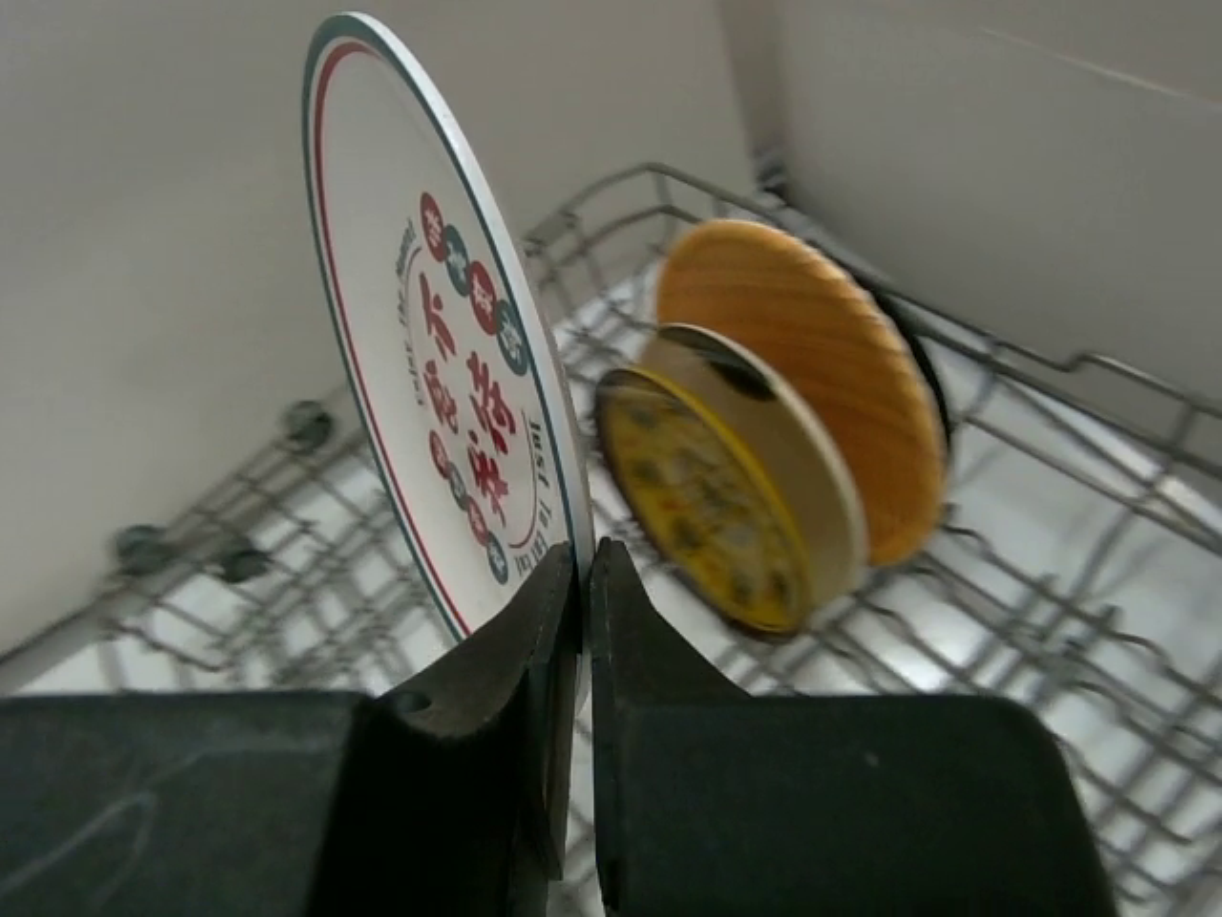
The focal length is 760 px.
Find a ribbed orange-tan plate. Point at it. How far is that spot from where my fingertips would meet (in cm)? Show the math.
Where the fingertips would meet: pixel (588, 562), depth ≈ 14.9 cm
Ribbed orange-tan plate: pixel (739, 277), depth ≈ 32.9 cm
Forward = object depth - fingertip depth = 32.9 - 14.9 = 18.0 cm
Right of the fingertips ≈ 6.0 cm
Down from the fingertips ≈ -10.0 cm
Distance = √(forward² + right² + down²) = √(18.0² + 6.0² + (-10.0)²) = 21.4 cm
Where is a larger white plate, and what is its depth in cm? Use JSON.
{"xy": [447, 344], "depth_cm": 19.9}
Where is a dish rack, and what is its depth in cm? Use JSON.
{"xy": [1058, 593], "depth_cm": 34.5}
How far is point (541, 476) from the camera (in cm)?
17.1
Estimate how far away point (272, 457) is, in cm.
55.9
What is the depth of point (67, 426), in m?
0.481
